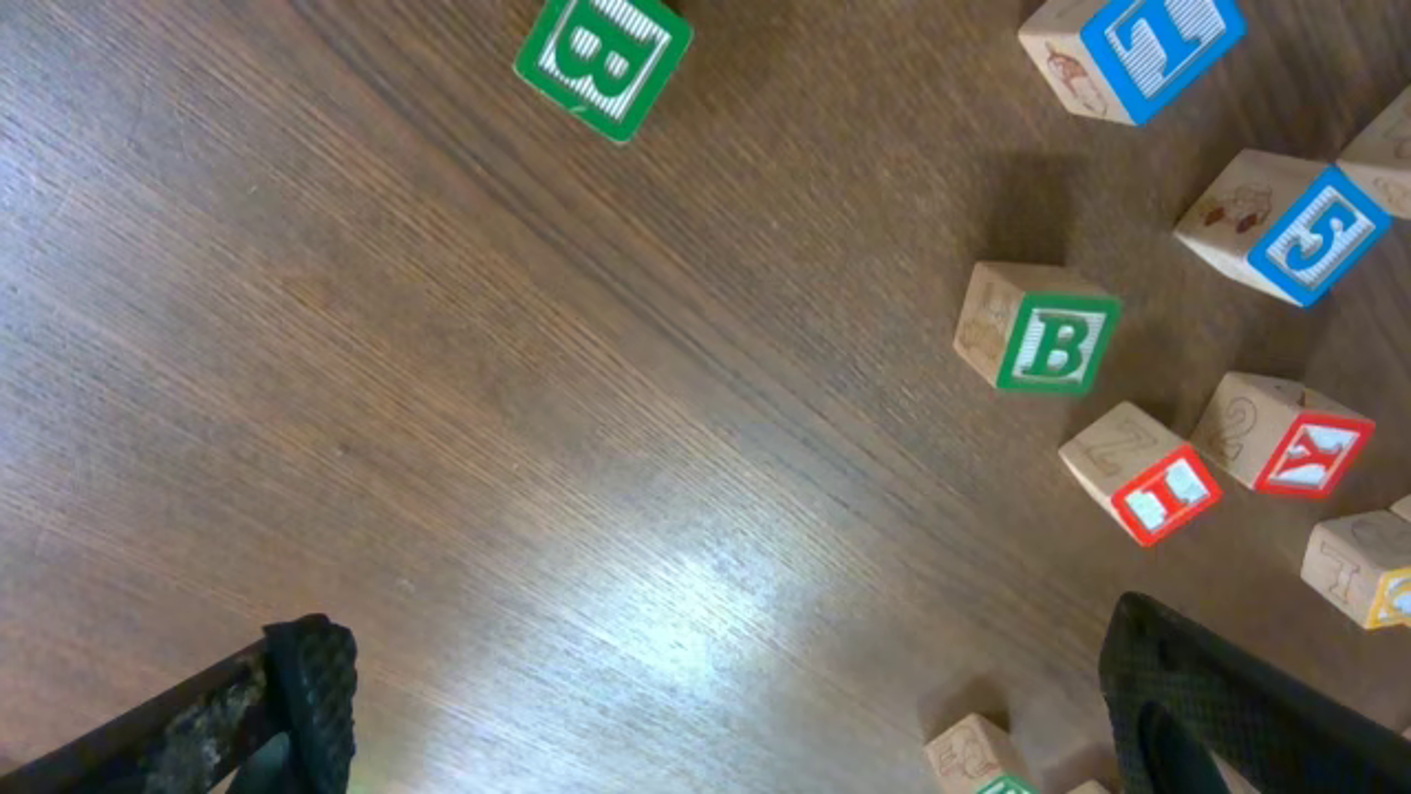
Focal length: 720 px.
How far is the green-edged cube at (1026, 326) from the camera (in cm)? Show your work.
Real span ≈ 4.0 cm
Opposite edges: (965, 308), (1104, 351)
Span in the image = √((1104 - 965)² + (351 - 308)²) = 145 px
Depth = focal length · real span / span in the image = 720 · 4.0 / 145 = 19.9 cm
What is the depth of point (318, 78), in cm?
18.0
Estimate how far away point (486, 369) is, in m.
0.221
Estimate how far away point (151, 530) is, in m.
0.236
